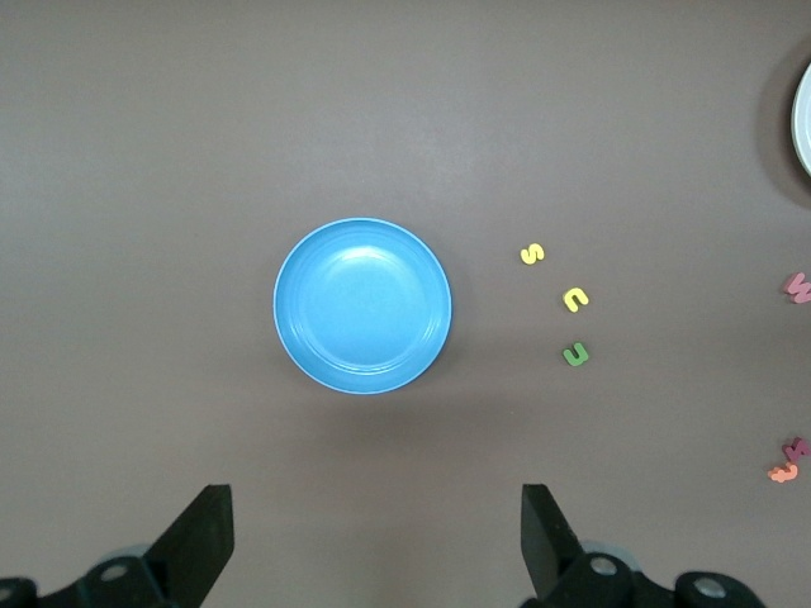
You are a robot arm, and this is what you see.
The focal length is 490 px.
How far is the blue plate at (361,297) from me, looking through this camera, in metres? 0.562 metres
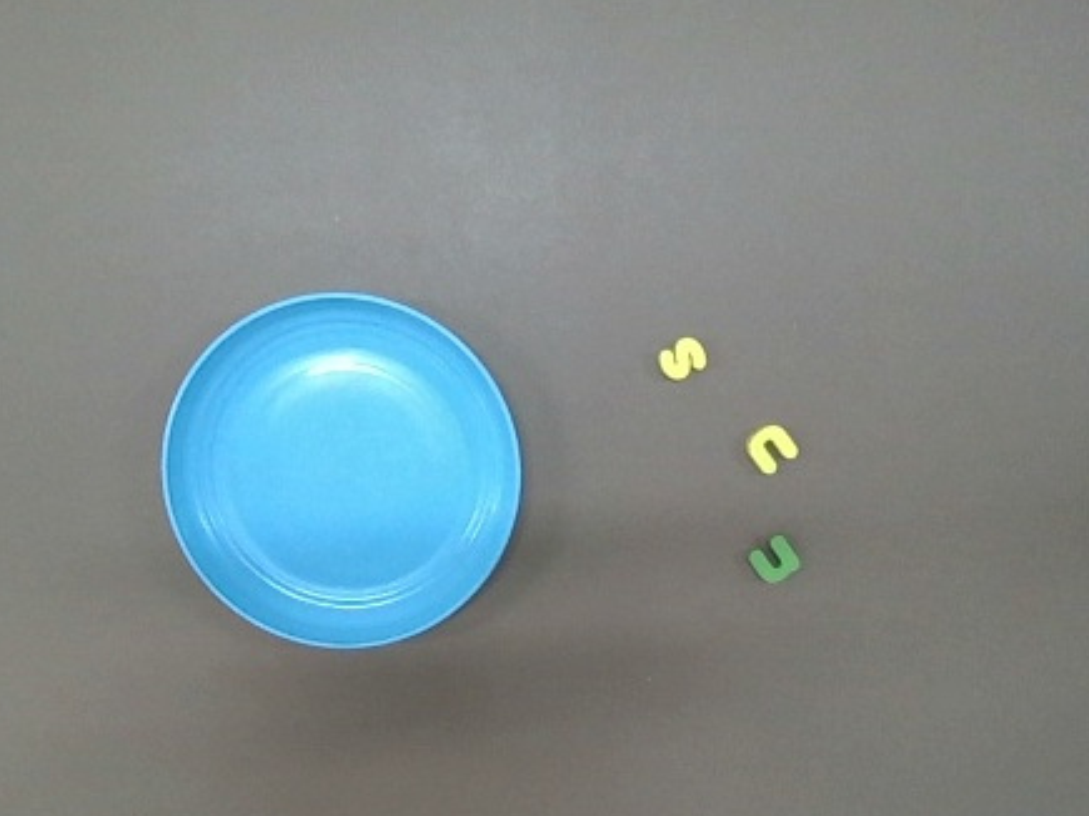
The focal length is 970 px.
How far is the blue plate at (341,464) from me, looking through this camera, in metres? 0.552 metres
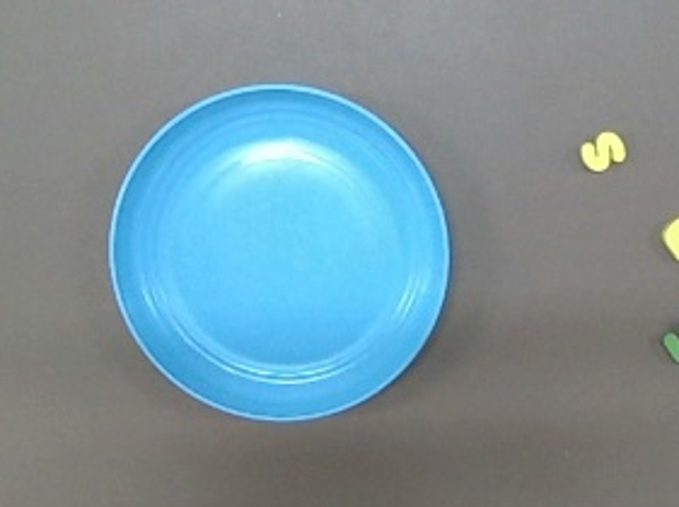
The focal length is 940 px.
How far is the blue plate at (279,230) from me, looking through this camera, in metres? 0.562 metres
